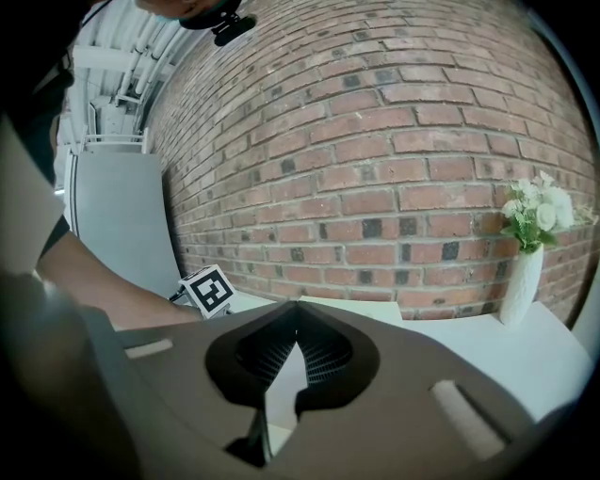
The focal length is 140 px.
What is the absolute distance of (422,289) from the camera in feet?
0.86

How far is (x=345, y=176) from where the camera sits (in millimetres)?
282

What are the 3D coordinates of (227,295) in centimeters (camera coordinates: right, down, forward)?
(-11.8, 9.0, 21.0)

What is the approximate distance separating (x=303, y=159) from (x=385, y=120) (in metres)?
0.20

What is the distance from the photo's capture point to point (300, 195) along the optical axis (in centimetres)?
33.7

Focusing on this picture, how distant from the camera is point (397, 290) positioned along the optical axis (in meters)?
0.29

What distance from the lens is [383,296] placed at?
1.008 ft

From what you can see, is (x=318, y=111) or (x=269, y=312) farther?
(x=318, y=111)

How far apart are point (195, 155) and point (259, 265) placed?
1.844 feet

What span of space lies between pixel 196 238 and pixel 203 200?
216mm

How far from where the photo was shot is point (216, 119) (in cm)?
39.2

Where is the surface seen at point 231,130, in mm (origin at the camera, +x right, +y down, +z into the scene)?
(-232, -365, 376)

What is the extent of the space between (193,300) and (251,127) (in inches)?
18.05

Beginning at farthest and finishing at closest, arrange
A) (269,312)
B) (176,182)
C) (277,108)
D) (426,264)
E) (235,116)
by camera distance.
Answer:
(176,182) → (235,116) → (277,108) → (426,264) → (269,312)

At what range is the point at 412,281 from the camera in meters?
0.27

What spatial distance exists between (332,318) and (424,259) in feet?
0.99

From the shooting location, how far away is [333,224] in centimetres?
32.0

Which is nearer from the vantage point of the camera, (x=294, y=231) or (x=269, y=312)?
(x=269, y=312)

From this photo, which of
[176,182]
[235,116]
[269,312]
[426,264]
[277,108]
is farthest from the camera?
[176,182]

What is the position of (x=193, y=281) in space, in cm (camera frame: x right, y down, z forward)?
(-16.3, 6.5, 18.5)

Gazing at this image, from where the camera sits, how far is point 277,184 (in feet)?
1.17

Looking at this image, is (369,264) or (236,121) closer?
(369,264)

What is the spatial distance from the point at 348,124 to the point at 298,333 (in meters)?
0.37
